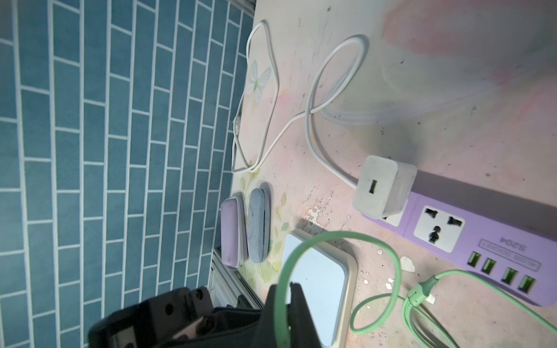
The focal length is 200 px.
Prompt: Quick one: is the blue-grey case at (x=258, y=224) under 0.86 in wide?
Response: No

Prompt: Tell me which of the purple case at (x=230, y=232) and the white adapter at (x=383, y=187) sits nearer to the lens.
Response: The white adapter, by the look of it.

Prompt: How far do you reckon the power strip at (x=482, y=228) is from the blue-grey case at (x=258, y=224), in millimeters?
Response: 349 mm

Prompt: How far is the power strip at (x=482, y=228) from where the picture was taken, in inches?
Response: It's about 6.8 in away.

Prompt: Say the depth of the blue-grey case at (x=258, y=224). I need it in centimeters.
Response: I'd say 43.2 cm.

